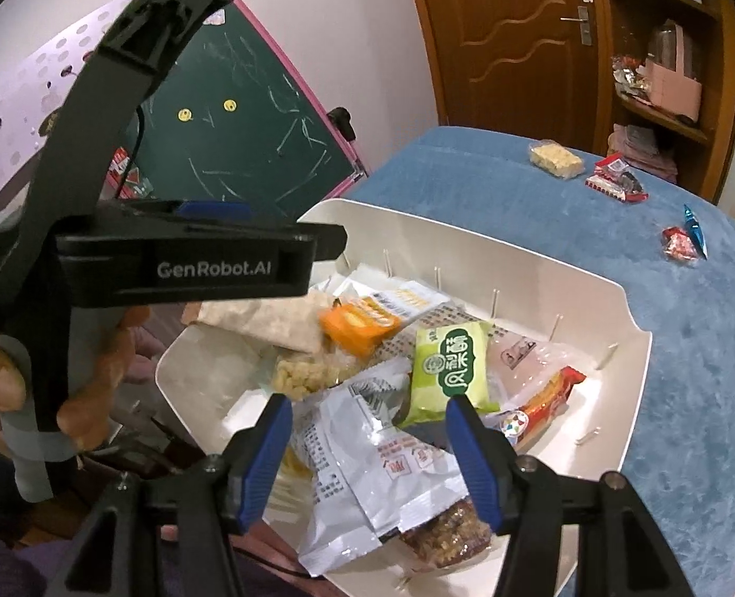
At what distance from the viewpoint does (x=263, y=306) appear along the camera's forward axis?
25.2cm

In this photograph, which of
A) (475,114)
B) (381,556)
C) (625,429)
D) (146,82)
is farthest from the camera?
(475,114)

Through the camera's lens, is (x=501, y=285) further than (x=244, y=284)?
Yes

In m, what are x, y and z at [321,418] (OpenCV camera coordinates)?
(-0.025, 0.064, 0.163)

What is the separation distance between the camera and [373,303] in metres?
0.255

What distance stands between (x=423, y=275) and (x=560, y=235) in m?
0.184

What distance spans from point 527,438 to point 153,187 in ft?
2.287

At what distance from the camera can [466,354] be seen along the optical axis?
160 mm

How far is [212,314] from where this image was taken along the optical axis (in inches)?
9.40

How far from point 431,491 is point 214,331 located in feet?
0.710

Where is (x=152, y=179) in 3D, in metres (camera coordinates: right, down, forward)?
(-0.425, -0.244, 0.504)

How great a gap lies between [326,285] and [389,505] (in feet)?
0.858

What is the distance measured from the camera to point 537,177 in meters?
0.415

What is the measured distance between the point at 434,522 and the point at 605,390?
0.167m

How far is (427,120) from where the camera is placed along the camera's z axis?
1.497 m

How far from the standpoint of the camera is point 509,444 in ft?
0.263

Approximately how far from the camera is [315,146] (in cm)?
72.1

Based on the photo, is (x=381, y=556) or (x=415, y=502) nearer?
(x=415, y=502)

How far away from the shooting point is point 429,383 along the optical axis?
0.157m

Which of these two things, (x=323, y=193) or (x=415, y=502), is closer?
(x=415, y=502)

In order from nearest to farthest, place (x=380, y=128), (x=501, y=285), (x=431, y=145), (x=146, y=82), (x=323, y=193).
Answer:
(x=146, y=82) → (x=501, y=285) → (x=431, y=145) → (x=323, y=193) → (x=380, y=128)

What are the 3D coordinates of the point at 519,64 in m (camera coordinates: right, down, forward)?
(0.690, -1.088, 1.070)

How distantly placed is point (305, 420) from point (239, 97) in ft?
2.346
